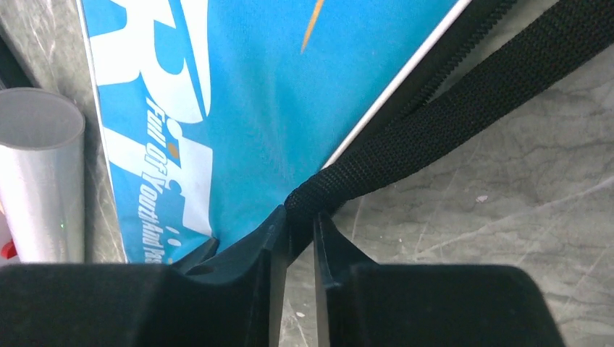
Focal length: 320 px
Operator: Which way along the image's horizontal axis does the pale-grey tube at pixel (36, 173) need to go to meet the bag at pixel (275, 87)? Pick left or right.
[A] left [B] right
Robot: [B]
Operator: Which horizontal direction should the black strap at pixel (435, 116) be moved so that it is in the centre of the image, not off to one side?
[A] right [B] left
Robot: [B]
Operator: does moving the pale-grey tube at pixel (36, 173) to the bag at pixel (275, 87) mean bringing it closer to the camera or farther from the camera?
[A] closer [B] farther
Robot: [A]
Operator: The pale-grey tube at pixel (36, 173) is fixed. To meet it, should the black strap at pixel (435, 116) go farther from the camera or closer to the camera? Pick one of those two.
[A] closer [B] farther
Robot: [B]
Operator: The pale-grey tube at pixel (36, 173) doesn't move. Which direction in the frame, up or down, does the bag at pixel (275, 87) have to travel to reach it?
[A] up [B] down
Robot: [B]
Operator: On the screen, to get to the pale-grey tube at pixel (36, 173), which vertical direction does the black strap at pixel (435, 116) need to take?
[A] down [B] up
Robot: [A]
